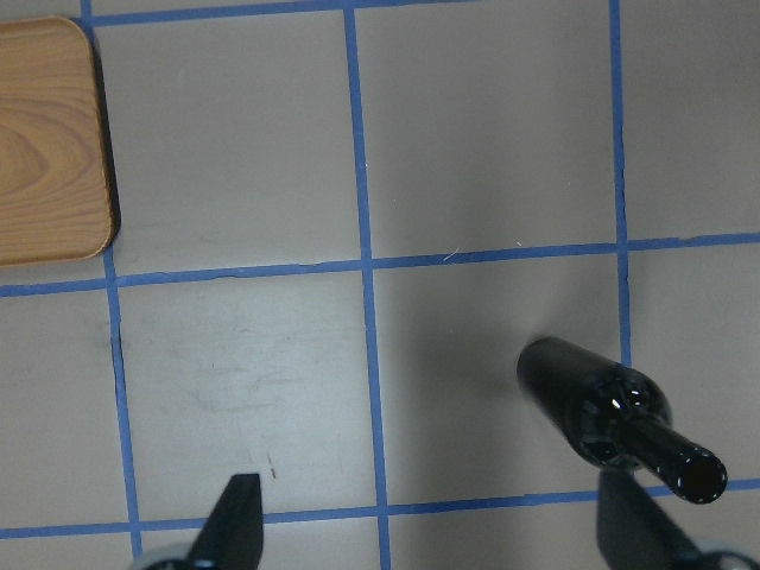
Query: sideways offset the bottle at column 608, row 409 vs gripper
a. left 132 mm b. right 132 mm
Result: b
Query: How far away from the viewer does the bottle at column 608, row 409 sit?
a. 558 mm b. 353 mm
Result: b
